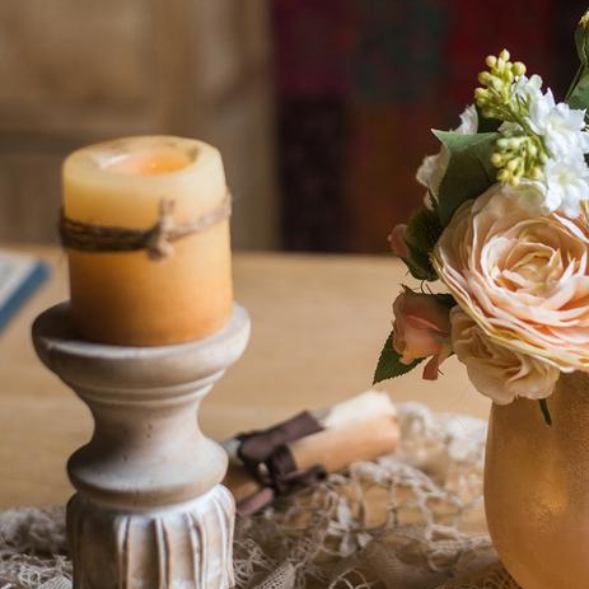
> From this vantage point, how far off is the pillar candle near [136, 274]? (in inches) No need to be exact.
38 in
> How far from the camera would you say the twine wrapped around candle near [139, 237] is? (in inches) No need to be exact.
38 in
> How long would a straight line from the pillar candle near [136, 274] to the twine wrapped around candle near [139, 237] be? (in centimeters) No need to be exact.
2 cm
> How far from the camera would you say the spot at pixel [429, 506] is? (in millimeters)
1306 mm
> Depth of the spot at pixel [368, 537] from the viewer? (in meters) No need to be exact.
1.25 m
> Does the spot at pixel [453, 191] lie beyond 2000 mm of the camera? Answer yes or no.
no
